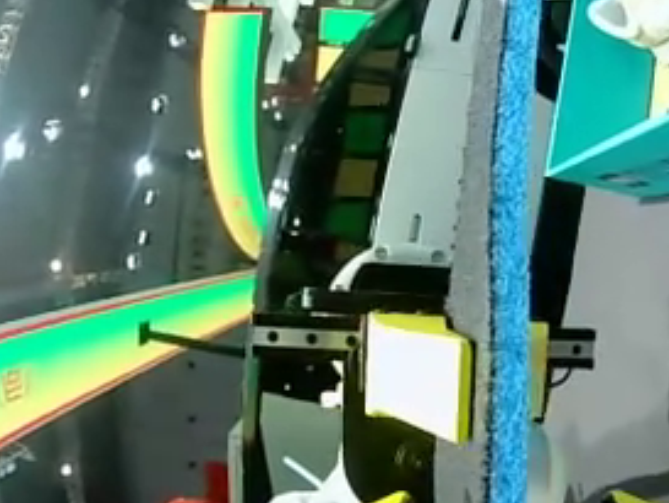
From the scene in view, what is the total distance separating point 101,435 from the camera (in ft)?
20.769

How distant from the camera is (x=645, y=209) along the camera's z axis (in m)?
0.596

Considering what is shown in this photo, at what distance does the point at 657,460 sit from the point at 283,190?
2.411 m

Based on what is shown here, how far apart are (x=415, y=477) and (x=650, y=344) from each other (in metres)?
0.459

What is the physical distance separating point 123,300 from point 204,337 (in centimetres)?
127.0

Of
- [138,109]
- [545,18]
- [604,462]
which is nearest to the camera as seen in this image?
[604,462]

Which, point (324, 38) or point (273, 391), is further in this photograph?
point (324, 38)

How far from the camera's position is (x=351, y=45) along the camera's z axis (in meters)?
2.638

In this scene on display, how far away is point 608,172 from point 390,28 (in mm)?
2373

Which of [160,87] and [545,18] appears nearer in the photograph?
[545,18]

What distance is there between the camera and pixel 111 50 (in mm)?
5733

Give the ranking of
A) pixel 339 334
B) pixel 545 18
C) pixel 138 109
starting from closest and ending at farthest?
pixel 339 334
pixel 545 18
pixel 138 109

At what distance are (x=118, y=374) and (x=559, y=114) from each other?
6.913m

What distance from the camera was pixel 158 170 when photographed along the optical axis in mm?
6761

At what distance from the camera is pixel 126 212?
6466mm

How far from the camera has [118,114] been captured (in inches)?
238.93

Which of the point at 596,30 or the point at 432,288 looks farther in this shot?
the point at 596,30

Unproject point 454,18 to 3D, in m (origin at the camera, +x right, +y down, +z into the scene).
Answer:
(0.548, -1.238, 2.512)

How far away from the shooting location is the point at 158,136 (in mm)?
6623

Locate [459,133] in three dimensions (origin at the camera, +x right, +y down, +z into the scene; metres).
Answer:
(0.597, -0.594, 2.504)

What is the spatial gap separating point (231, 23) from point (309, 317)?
7.319 meters

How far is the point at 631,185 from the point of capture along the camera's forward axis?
0.531 metres

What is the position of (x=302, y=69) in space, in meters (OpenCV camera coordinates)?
(-0.537, -2.365, 6.632)
